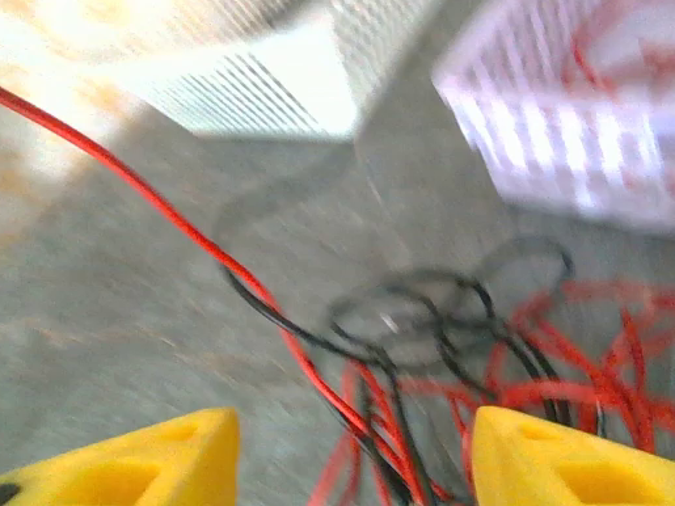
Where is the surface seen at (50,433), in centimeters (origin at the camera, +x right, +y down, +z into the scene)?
(-17.8, 11.2, 32.4)

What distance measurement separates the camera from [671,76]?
0.881 ft

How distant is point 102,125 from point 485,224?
516 mm

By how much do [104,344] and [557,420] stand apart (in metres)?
0.29

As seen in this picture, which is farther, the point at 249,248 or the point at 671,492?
the point at 249,248

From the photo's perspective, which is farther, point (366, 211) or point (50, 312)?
point (50, 312)

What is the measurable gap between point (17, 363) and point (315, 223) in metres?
0.25

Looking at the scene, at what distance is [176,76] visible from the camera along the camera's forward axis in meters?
0.35

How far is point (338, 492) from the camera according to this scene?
0.22 m

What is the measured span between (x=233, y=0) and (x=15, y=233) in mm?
364

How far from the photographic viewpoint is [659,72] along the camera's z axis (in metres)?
0.27

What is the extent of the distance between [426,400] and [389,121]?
8.26 inches

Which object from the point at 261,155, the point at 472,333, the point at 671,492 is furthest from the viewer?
the point at 261,155

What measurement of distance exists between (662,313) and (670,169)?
0.06 meters

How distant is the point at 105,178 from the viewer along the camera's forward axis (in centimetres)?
50.9

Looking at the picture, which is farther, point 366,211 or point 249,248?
point 249,248

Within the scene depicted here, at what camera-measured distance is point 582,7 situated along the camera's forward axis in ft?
0.99

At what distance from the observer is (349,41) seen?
321mm

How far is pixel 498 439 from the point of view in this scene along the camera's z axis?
78 millimetres

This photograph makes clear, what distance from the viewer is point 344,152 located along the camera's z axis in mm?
365

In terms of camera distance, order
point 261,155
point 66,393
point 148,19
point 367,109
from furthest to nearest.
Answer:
1. point 148,19
2. point 261,155
3. point 367,109
4. point 66,393

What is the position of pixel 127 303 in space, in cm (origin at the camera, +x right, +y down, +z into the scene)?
(-14.9, 3.6, 37.0)

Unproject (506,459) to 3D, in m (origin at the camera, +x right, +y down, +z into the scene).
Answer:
(0.025, 0.030, 0.075)
